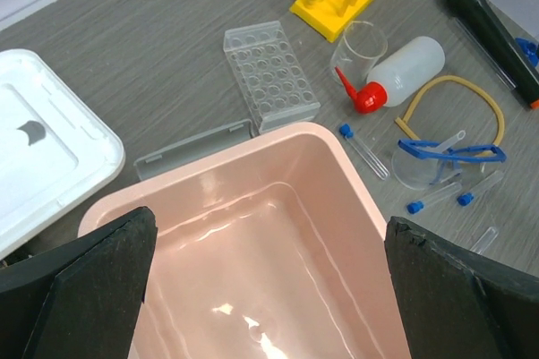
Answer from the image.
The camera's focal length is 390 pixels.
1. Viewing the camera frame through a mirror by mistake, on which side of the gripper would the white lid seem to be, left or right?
right
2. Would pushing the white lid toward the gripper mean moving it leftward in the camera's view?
no
